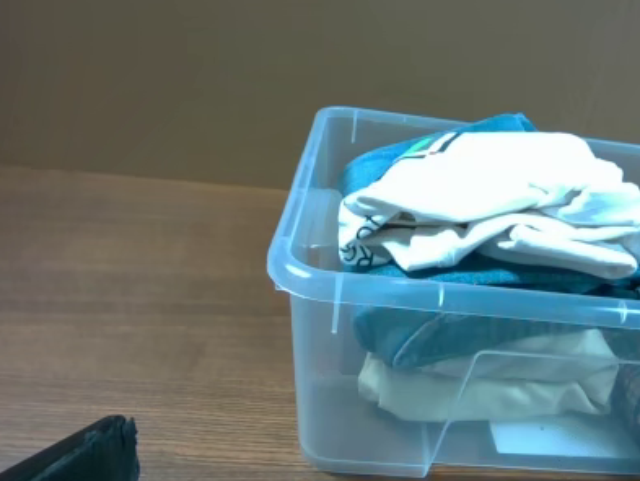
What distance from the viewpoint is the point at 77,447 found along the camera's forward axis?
0.085 metres

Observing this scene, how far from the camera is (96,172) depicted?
24.49 inches

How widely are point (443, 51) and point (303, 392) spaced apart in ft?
1.321

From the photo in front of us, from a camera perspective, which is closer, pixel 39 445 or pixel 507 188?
pixel 507 188

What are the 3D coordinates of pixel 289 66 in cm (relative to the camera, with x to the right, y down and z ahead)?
(-2.9, -17.5, 54.6)

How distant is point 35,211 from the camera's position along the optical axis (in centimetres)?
53.6

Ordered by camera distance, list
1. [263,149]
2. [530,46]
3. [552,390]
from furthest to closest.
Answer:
[263,149] → [530,46] → [552,390]

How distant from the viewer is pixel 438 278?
0.236 m

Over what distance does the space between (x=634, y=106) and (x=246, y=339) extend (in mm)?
470

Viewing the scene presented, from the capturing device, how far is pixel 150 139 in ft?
1.962

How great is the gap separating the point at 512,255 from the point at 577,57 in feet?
1.266

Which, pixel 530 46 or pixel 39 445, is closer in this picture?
pixel 39 445

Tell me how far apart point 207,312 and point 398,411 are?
0.205 metres

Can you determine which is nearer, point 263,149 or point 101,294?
point 101,294

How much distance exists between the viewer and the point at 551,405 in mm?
241

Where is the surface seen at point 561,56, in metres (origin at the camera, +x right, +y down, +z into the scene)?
(0.246, -0.189, 0.515)

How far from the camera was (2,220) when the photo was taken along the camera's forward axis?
0.517 m

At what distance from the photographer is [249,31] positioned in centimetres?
53.3

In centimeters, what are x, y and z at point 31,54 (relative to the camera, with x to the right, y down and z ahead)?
(-27.7, -18.1, 56.4)

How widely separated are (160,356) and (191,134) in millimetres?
295

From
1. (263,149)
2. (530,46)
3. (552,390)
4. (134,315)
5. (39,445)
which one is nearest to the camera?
(552,390)

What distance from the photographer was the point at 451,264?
0.779 feet

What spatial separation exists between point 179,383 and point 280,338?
2.99 inches
